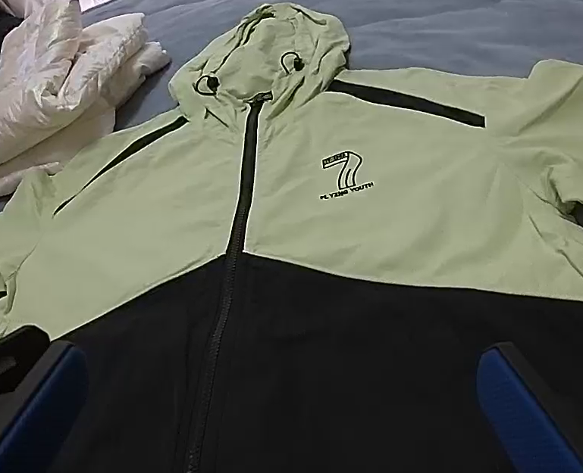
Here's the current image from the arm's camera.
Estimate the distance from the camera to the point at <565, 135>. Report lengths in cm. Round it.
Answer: 35
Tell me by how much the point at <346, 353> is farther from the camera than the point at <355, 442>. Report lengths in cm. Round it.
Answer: 5
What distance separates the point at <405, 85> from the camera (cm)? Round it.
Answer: 48
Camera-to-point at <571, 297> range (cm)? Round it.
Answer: 24
